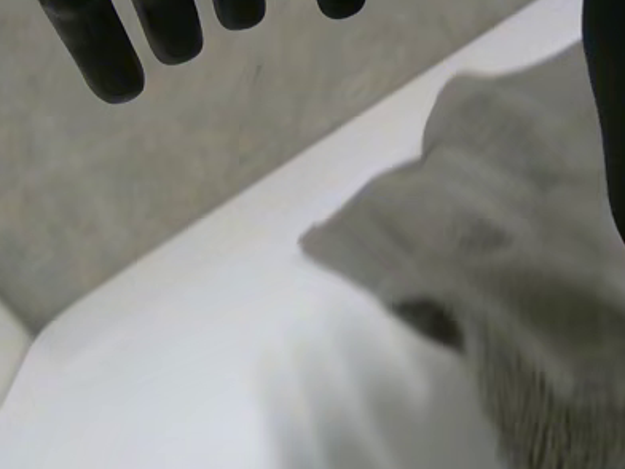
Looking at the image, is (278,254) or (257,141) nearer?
(278,254)

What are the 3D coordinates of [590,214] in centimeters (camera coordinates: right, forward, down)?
(12.8, 28.1, -0.9)

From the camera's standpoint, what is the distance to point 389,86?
2.235ft

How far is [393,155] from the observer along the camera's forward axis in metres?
0.504

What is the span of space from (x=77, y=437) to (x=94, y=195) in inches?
12.62

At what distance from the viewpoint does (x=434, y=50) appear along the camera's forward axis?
677 mm

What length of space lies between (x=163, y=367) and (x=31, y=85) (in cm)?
35.8

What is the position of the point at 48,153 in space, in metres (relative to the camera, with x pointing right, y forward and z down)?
(-0.266, 0.640, -0.082)

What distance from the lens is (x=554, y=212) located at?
30.1 cm

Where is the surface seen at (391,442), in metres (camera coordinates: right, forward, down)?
(0.030, 0.242, 0.079)

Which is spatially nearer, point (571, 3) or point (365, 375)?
point (365, 375)

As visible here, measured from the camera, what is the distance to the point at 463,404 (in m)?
0.237

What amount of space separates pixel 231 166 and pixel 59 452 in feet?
1.165

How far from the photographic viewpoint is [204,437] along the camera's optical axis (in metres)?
0.317

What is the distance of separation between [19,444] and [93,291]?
0.263 metres

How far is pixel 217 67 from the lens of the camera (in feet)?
2.110

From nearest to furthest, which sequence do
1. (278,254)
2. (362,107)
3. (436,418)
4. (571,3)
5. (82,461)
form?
(436,418) → (82,461) → (278,254) → (571,3) → (362,107)

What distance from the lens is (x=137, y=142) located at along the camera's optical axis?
652 mm

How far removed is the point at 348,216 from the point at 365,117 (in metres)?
0.236

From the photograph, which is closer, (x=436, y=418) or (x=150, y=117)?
(x=436, y=418)

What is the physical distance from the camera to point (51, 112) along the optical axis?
629 millimetres

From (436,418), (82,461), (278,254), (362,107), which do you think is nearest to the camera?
(436,418)

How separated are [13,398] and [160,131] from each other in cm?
28.3
